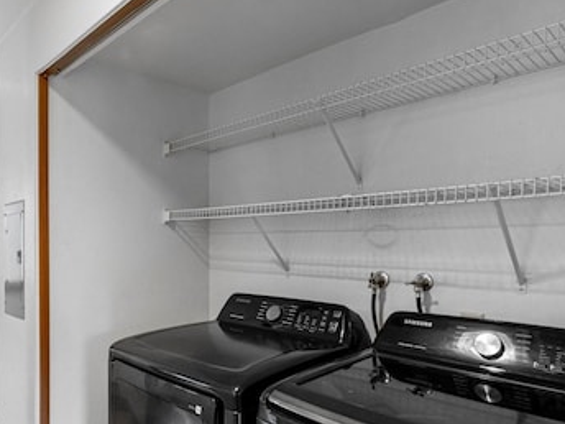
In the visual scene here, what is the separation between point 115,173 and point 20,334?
0.86m

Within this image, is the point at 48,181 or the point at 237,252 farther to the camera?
the point at 237,252

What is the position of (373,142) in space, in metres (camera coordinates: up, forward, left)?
(0.26, 1.89, -0.33)

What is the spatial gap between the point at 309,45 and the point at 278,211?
73 cm

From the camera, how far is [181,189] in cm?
240

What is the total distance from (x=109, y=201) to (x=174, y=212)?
0.33m

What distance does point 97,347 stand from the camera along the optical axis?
198 cm

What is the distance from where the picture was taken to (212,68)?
2225mm

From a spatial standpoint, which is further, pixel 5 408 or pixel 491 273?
pixel 5 408

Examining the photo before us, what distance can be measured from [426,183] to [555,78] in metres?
0.45

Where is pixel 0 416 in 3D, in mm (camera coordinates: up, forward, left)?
(-1031, 2067, 1418)

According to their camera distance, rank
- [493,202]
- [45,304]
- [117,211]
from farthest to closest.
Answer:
1. [117,211]
2. [45,304]
3. [493,202]

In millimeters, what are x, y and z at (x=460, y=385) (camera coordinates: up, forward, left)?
(-441, 1229, -436)

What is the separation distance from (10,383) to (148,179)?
1.19 metres

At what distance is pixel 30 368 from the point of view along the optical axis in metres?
1.79

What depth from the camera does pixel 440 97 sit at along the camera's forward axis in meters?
1.73

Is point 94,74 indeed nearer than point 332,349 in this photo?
No

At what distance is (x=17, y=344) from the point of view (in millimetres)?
1919

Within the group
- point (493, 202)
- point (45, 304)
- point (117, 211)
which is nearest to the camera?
point (493, 202)

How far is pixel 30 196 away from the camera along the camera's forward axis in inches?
73.7

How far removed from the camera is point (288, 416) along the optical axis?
1055mm

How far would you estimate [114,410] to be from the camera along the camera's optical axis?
153 centimetres

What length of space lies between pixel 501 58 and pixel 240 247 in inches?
51.8
